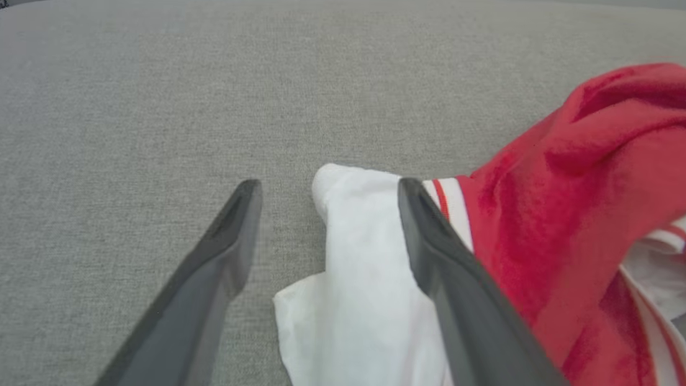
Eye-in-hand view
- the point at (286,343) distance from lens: 157 mm
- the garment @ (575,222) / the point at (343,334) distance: 108 mm
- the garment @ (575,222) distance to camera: 156 mm
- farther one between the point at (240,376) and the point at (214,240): The point at (240,376)
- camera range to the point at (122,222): 176 mm
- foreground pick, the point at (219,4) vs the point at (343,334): The point at (343,334)
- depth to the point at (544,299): 146 mm
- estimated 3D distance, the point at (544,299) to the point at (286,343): 107 mm
